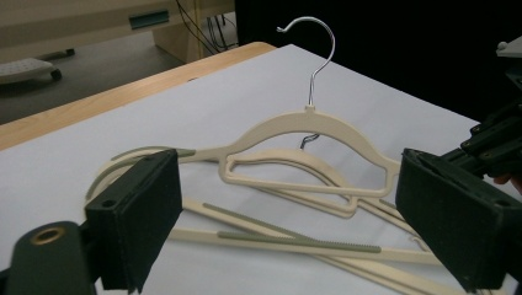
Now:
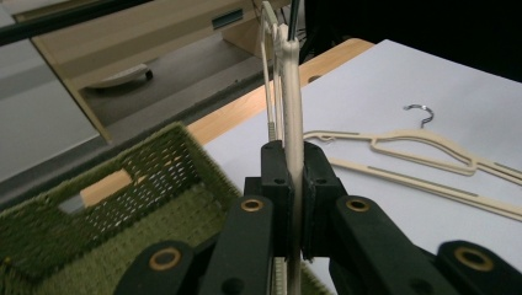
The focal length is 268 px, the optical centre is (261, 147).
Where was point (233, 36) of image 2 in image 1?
[165, 42]
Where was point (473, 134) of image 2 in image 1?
[362, 158]
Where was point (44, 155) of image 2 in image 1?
out of view
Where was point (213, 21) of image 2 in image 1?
[131, 19]
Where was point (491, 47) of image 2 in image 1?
[406, 69]
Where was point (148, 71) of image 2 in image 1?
[54, 71]
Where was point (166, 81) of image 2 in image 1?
[77, 84]
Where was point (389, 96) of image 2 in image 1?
[273, 105]
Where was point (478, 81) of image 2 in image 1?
[379, 95]
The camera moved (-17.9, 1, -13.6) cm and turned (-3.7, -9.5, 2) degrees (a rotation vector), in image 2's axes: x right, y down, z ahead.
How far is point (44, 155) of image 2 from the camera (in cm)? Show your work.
Same point in image 1: out of view, so can't triangulate
Estimated depth: about 129.8 cm
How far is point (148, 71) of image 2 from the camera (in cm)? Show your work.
Same point in image 1: (54, 71)
Lens distortion: small
With the camera's turn undone = (54, 71) rotated by (3.7, 9.5, -2) degrees = (112, 67)
Disparity in x = 112 - 148 = -36 px
Pixels from centre = 112 - 261 = -149 px
Depth = (focal length * move right - pixels from centre * move ahead) / disparity = (268 * (-17.9) - (-149) * (-13.6)) / (-36) = (-4797.2 - 2026.4) / (-36) = -6823.6 / (-36) = 189.5 cm
